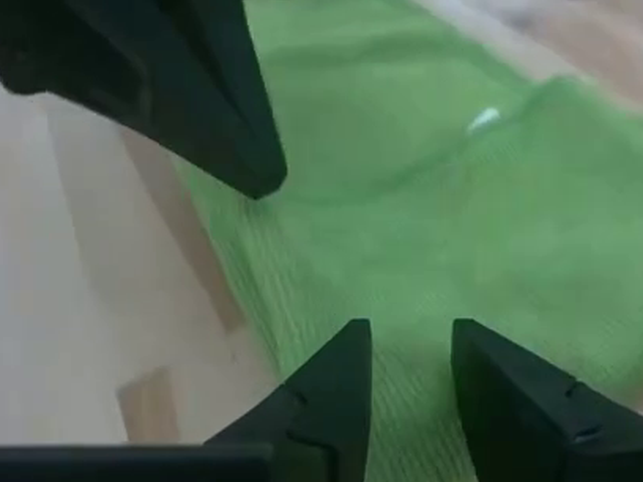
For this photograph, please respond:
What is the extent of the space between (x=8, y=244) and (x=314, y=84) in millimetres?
138

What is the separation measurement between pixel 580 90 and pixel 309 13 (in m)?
0.150

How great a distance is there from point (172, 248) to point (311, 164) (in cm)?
5.9

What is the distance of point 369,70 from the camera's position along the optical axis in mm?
229

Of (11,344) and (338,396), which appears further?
(11,344)

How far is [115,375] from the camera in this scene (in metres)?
0.156

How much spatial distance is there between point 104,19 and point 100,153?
0.395 ft

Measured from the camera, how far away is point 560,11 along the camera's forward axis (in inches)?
9.95

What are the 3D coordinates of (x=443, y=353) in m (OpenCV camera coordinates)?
(0.032, 0.029, 0.130)

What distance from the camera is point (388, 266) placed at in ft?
0.512

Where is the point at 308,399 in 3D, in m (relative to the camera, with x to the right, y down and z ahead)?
(-0.002, 0.021, 0.068)

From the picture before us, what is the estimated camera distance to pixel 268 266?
6.32 inches

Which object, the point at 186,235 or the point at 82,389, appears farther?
the point at 186,235

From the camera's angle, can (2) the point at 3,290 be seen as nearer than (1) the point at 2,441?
No

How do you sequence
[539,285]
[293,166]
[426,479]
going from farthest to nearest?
[293,166], [539,285], [426,479]

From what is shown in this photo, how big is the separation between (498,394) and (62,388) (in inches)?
5.23

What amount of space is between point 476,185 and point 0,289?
0.170 metres

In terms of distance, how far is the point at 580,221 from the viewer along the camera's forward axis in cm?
15.2

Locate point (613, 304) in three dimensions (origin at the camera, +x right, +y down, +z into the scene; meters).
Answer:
(0.080, 0.017, 0.132)

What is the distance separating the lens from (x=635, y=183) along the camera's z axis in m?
0.154

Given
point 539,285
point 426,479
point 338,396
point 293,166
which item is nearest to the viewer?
point 338,396

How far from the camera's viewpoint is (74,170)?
225 millimetres

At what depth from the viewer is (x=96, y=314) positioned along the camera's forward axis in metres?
0.173
